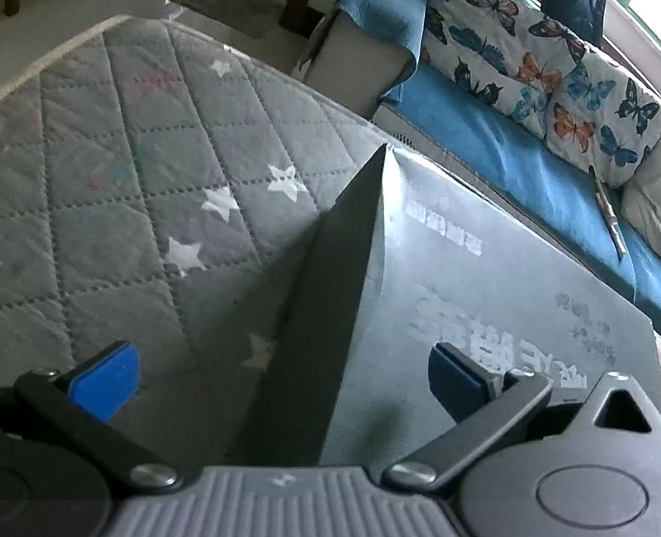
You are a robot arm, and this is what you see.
What's the z-distance of the spot at pixel (625, 8) from the camera? 70.5 inches
Compare the spot at pixel (468, 127) with the spot at pixel (573, 167): which one is closer to the camera? The spot at pixel (468, 127)
Please determine how far apart the spot at pixel (624, 43) and the spot at pixel (77, 83) are. 98.8 inches
Give the depth of the spot at pixel (624, 43) relative to the camera. 68.1 inches
In terms of depth, which comes first from the camera: the spot at pixel (77, 83) or the spot at pixel (16, 175)? The spot at pixel (16, 175)
Depth of the spot at pixel (201, 56) from the viewer? 12.8 inches
